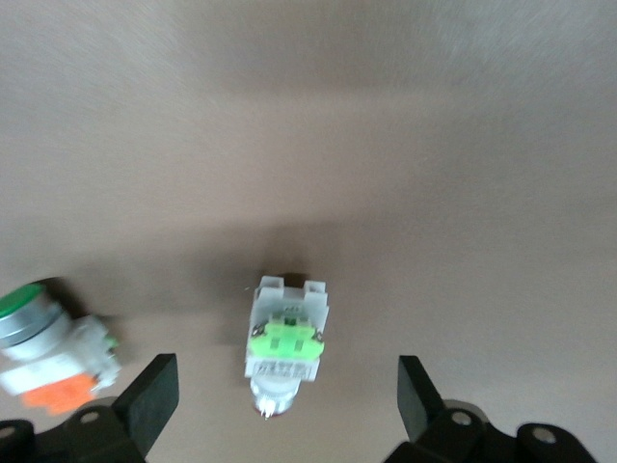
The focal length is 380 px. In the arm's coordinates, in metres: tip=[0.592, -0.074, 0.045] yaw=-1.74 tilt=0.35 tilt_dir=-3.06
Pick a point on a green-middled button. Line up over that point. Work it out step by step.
Green-middled button: at (22, 296)
Going straight down, the gripper lands at: (286, 345)
Gap right in the image ≈ -0.123 m
Gap up in the image ≈ 0.029 m
Image right, in the arm's axes = (cos(yaw), sin(yaw)) = (cos(-1.74), sin(-1.74)) = (-0.168, -0.986)
Image up, in the arm's axes = (-sin(yaw), cos(yaw)) = (0.986, -0.168)
Move = gap right × image right + gap up × image up = -0.123 × (-0.168, -0.986) + 0.029 × (0.986, -0.168) = (0.049, 0.116) m
New position = tip + move = (0.592, -0.074) + (0.049, 0.116) = (0.641, 0.042) m
Distance to move = √(0.049² + 0.116²) = 0.126 m
Lined up before moving (within 0.02 m)? 0.126 ≥ 0.02, so no
